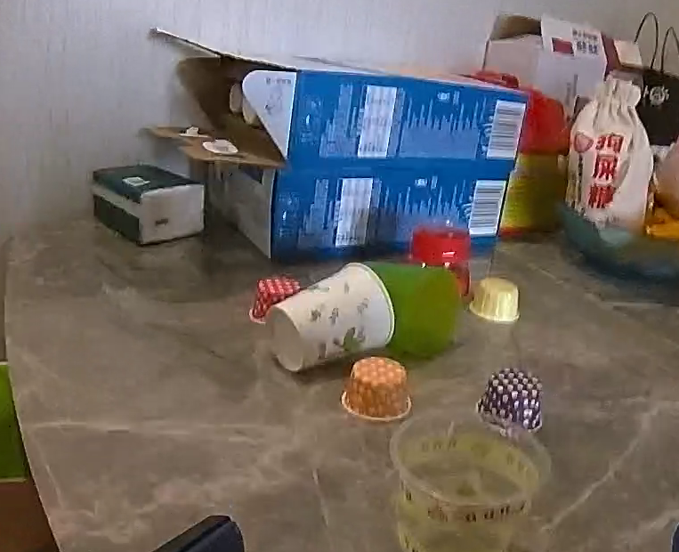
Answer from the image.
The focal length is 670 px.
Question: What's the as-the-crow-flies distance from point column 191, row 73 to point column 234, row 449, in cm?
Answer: About 57.3 centimetres.

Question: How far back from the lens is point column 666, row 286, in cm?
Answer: Maybe 75.2 centimetres.

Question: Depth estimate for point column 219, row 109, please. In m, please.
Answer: 0.839 metres or so.

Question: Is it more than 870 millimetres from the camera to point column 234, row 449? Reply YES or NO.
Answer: NO

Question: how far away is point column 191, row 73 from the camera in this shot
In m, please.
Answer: Close to 0.819 metres.

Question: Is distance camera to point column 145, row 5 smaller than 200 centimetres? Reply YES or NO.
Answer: YES

